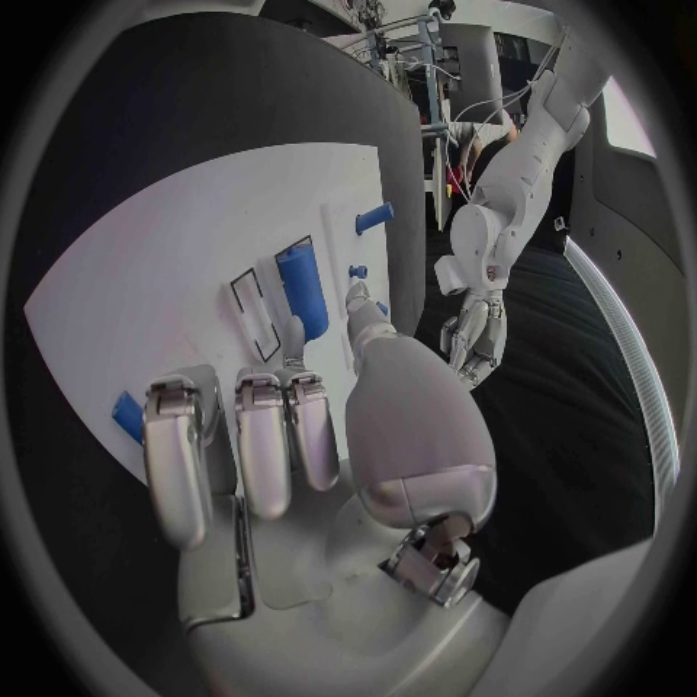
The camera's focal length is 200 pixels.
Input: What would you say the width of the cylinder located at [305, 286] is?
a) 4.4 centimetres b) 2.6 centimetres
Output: b) 2.6 centimetres
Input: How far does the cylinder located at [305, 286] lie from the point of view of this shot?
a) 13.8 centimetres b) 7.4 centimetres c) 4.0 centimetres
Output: a) 13.8 centimetres
